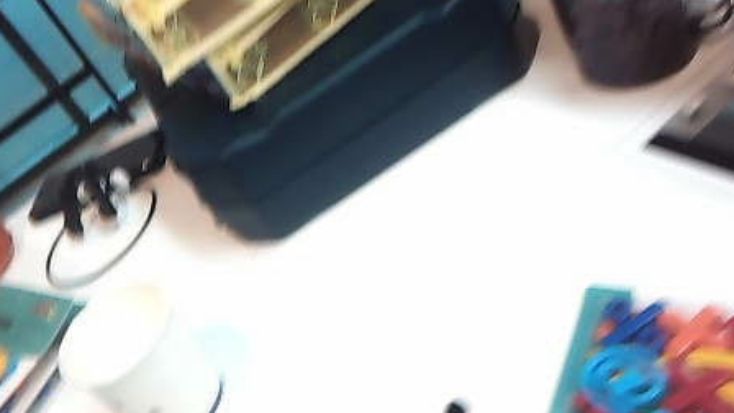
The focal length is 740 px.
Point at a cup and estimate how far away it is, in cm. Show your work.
Pixel: (131, 353)
Edges: (79, 315), (220, 400)
Size in pixels = √((220 − 79)² + (400 − 315)²) = 165 px
Physical size ≈ 9.8 cm
Distance = focal length × physical size ÷ size in pixels = 740 × 9.8 ÷ 165 = 44.0 cm
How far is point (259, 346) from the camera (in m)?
0.478
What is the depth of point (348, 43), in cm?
53.1
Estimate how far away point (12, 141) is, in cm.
280.8
